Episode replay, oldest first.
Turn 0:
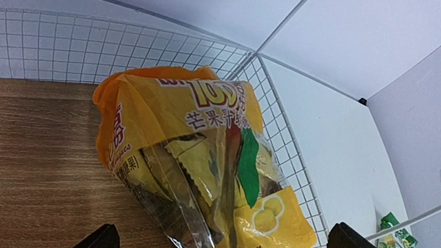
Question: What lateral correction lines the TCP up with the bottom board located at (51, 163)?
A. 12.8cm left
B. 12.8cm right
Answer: A

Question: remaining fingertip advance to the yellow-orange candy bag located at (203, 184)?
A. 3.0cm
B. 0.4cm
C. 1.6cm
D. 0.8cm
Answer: A

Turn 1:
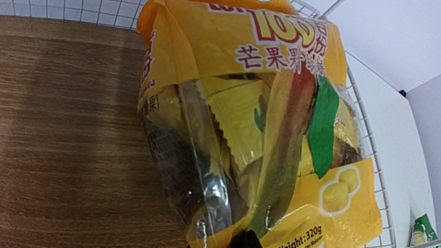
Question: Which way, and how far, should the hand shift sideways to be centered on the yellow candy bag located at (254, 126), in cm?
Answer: 1.1cm right

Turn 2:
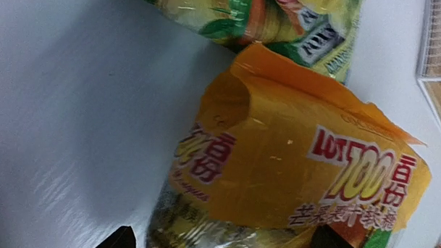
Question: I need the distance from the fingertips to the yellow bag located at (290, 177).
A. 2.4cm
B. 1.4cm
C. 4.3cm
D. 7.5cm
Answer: C

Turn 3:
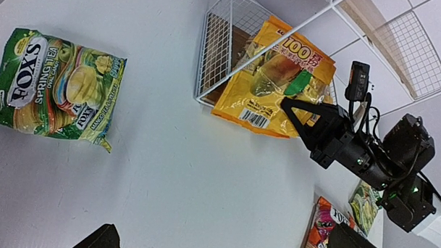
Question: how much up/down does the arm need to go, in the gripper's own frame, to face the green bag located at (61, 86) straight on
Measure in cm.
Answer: 1.8cm up

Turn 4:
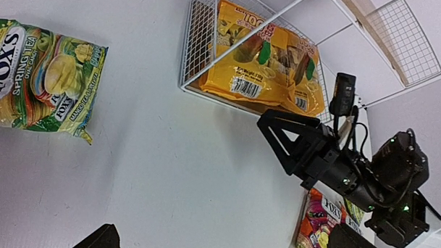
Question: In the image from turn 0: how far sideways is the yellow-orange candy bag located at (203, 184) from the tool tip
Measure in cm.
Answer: 1.0cm left

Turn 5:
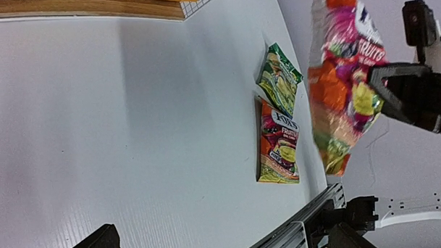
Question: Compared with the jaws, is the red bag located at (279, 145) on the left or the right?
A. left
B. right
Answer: B

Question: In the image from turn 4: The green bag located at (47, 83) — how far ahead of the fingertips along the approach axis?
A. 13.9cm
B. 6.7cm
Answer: A

